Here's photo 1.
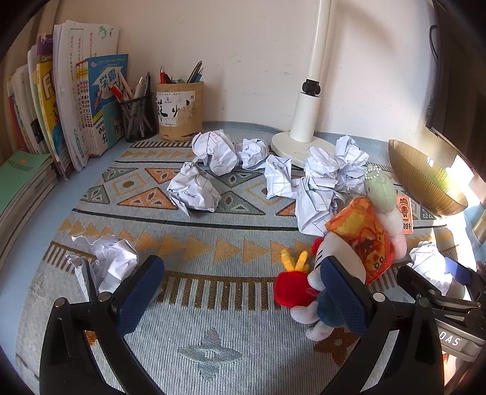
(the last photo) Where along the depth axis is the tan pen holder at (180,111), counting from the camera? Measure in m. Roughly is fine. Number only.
0.30
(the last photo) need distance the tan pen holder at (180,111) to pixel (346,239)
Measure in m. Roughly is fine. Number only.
0.33
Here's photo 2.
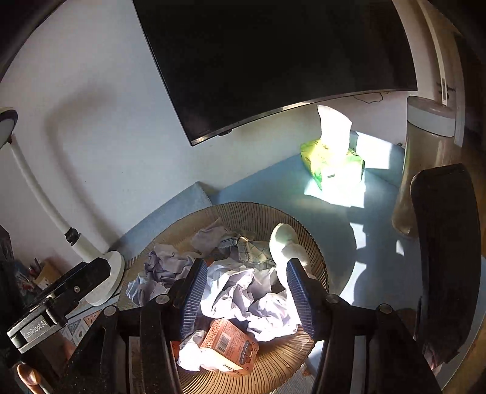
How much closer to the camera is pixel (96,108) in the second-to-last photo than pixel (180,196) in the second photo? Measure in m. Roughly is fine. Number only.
0.18
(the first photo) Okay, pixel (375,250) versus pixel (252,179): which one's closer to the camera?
pixel (375,250)
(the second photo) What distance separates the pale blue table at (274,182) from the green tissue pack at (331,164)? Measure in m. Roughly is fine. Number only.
0.15
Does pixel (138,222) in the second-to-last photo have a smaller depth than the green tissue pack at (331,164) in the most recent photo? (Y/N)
Y
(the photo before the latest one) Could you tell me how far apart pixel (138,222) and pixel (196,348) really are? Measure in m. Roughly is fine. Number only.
0.14
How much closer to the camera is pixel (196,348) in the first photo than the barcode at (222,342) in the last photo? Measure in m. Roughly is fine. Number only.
0.04
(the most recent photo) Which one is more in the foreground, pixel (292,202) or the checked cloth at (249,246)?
checked cloth at (249,246)
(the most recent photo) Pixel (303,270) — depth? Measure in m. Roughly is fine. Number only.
0.10
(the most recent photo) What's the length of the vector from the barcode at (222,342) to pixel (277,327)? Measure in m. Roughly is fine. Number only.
0.05
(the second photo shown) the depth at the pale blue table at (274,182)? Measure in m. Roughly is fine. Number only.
0.43
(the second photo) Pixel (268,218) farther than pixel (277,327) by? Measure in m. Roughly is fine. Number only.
0.09
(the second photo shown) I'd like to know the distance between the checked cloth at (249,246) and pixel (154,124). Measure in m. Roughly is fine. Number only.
0.32
